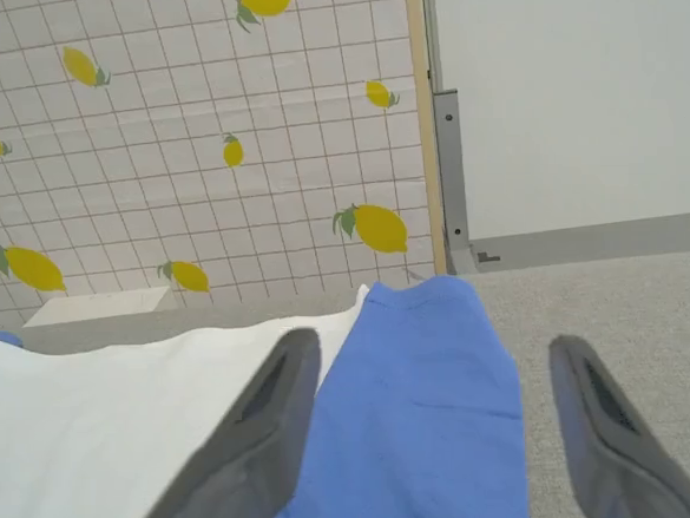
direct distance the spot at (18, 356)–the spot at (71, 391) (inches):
3.1
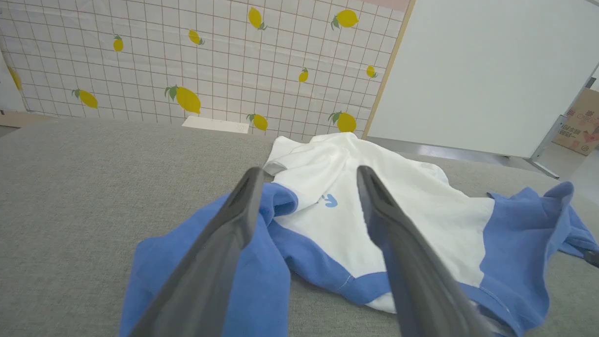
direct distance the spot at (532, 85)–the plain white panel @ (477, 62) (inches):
14.3
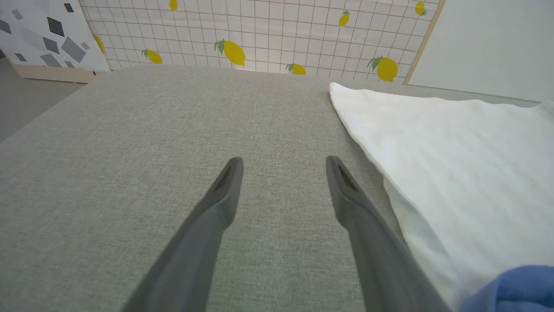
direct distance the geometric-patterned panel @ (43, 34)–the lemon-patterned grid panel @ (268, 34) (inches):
38.6
